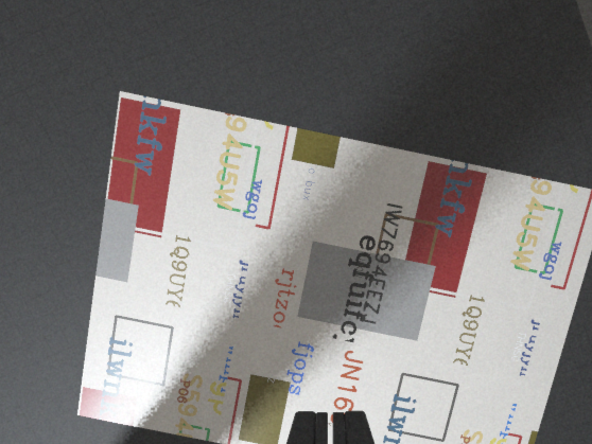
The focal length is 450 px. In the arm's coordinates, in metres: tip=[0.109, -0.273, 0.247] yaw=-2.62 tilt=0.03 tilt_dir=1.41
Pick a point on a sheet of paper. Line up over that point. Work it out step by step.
Sheet of paper: pixel (330, 292)
Going straight down, the gripper lands at: (335, 261)
Offset right in the picture ≈ -0.003 m
Offset up in the picture ≈ -0.019 m
Picture right, in the arm's axes = (cos(yaw), sin(yaw)) = (cos(-2.62), sin(-2.62)) = (-0.867, -0.498)
Picture up, in the arm's axes = (-sin(yaw), cos(yaw)) = (0.498, -0.867)
Move = offset right * picture right + offset up * picture up = -0.003 * (-0.867, -0.498) + (-0.019) * (0.498, -0.867) = (-0.007, 0.018) m
Target = tip + move = (0.109, -0.273) + (-0.007, 0.018) = (0.102, -0.255) m
Distance to move = sqrt((-0.007)^2 + 0.018^2) = 0.019 m
Lined up to begin with (within 0.02 m)? 0.019 < 0.02, so yes
